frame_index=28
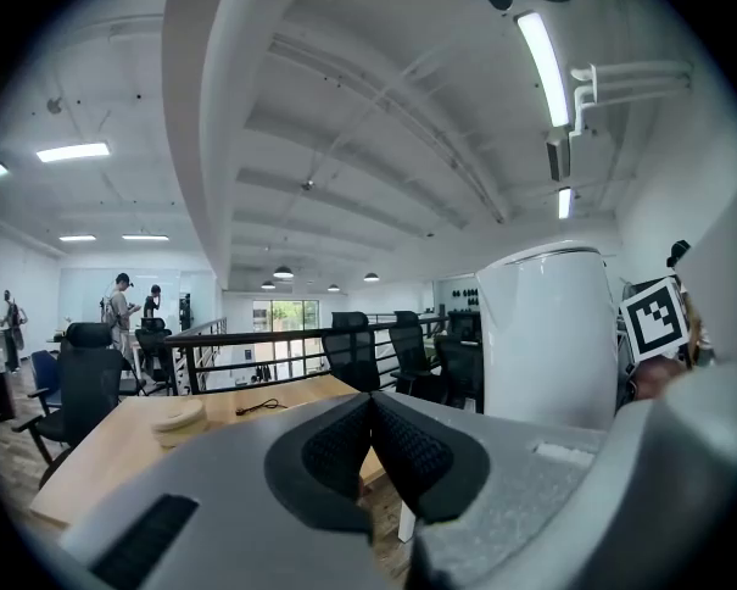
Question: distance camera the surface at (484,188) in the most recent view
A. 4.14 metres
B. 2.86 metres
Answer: B

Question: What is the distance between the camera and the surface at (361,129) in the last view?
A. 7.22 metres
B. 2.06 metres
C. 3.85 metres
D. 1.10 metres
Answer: B

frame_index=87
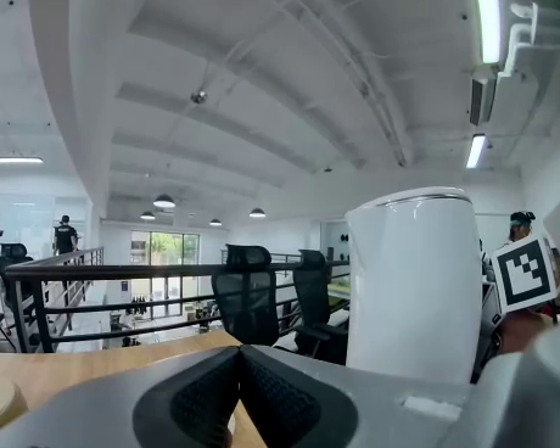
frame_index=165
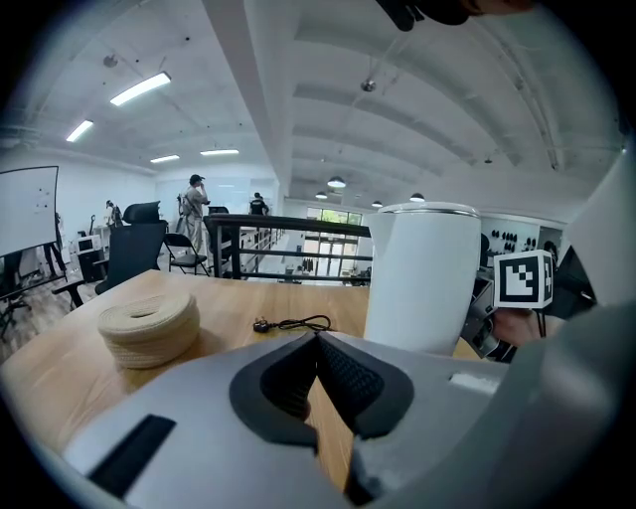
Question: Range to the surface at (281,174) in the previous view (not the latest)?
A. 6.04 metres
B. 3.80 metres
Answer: A

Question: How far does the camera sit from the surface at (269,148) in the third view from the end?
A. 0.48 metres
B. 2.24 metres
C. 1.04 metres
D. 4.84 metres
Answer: B

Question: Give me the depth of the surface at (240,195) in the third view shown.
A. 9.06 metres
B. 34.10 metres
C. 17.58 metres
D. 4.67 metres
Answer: D

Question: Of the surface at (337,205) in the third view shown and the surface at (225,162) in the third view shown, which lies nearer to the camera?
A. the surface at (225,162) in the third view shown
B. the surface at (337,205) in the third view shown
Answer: A

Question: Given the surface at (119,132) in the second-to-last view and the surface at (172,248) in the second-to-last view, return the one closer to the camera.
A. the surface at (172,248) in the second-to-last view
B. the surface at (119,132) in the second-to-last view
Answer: B

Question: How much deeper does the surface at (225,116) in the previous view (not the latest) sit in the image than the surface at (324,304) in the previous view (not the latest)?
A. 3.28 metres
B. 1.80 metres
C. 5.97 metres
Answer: B

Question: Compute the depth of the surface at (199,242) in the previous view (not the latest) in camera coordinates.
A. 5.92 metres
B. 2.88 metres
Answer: A

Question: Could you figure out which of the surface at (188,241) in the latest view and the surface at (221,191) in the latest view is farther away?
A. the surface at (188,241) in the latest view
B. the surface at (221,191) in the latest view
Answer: B

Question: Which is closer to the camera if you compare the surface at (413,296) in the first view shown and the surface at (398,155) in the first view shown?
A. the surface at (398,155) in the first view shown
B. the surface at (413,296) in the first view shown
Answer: A

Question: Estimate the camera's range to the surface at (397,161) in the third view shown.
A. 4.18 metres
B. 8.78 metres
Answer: A

